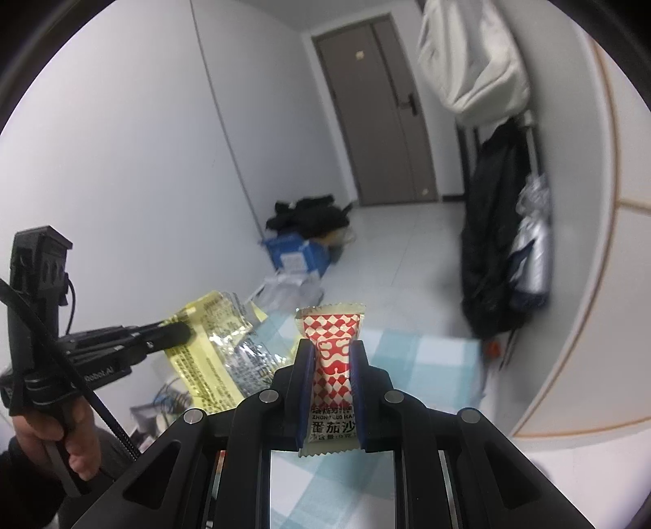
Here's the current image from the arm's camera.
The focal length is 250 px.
Can you tell how far the spot at 385,213 is from the camera? In centimetres, please. approx. 220 centimeters
Which one is closer up, the spot at 205,292 or the spot at 514,296? the spot at 514,296
distance from camera to the spot at 221,135? In centimetres, please. approx. 109 centimeters
Estimate the distance between the camera and the spot at 226,108. In centimetres, please. approx. 107 centimeters
Depth estimate for the spot at 501,368, please. In centimetres, please. approx. 63 centimeters
